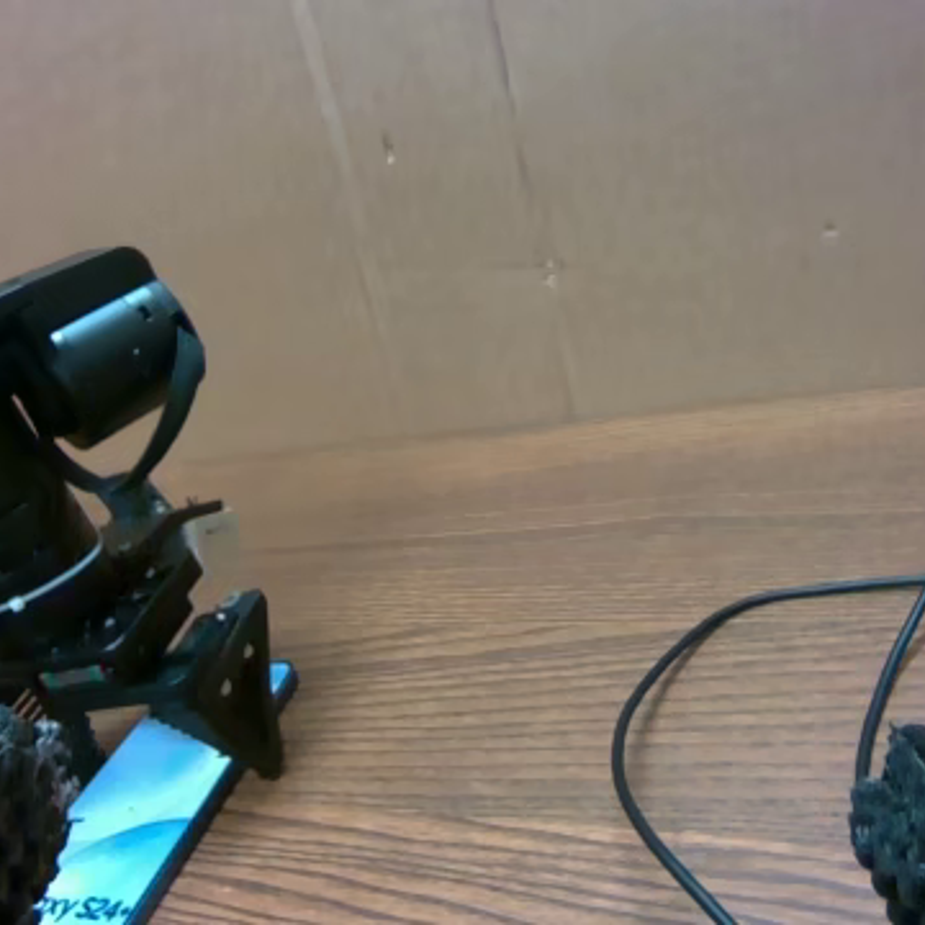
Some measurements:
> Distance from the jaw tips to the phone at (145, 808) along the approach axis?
~20.0 cm.
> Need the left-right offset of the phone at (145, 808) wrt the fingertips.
Left: 15.0 cm.
